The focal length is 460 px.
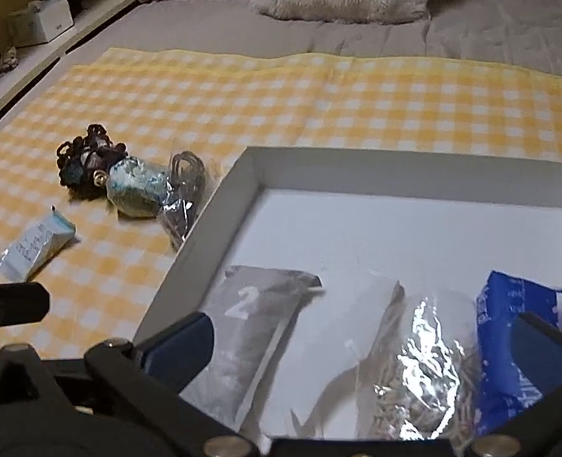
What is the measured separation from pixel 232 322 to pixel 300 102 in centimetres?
34.2

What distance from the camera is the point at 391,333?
0.300m

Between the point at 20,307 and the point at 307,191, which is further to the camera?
the point at 307,191

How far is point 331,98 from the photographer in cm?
56.5

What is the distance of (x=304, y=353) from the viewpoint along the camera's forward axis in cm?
31.1

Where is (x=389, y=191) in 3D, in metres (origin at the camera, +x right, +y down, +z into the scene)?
(0.099, -0.034, 0.411)

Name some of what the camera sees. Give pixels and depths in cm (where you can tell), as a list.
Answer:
- clear bag (182, 188)
- pale blue soft ball (136, 185): 45.2 cm
- blue tissue pack (501, 315)
- white shallow box (418, 169): 38.9 cm
- white sachet (34, 247): 43.6 cm

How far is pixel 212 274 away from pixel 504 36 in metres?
0.571

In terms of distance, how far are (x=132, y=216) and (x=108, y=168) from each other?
0.224ft

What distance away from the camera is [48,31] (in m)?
0.853

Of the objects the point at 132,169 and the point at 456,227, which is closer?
the point at 456,227

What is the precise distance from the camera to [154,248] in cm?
43.8

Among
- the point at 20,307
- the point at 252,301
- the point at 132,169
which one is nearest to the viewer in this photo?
the point at 20,307

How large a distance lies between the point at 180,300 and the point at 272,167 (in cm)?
16.3

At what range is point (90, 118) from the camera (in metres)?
0.636

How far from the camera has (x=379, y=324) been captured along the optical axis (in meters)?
0.310

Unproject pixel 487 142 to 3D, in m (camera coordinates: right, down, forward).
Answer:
(0.217, -0.091, 0.445)

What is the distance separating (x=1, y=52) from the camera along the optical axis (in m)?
0.896
